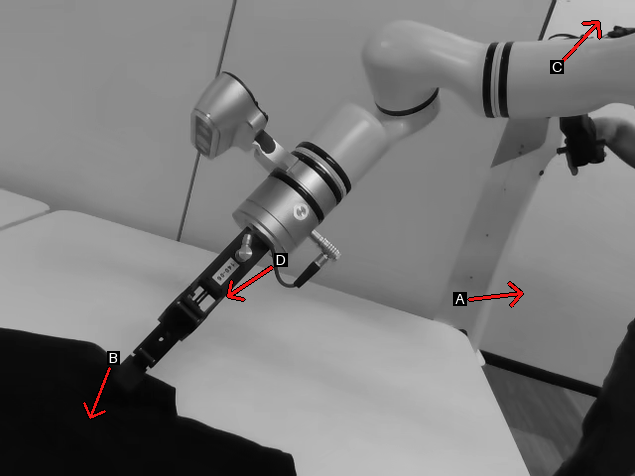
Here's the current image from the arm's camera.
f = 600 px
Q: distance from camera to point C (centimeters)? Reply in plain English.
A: Estimated at 224cm.
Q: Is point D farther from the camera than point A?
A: no
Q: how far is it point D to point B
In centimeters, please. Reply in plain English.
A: Around 32cm.
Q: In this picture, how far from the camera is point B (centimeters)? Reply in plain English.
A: Looks like 39cm.
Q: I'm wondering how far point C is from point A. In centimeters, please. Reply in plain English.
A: Straight line: 106cm.
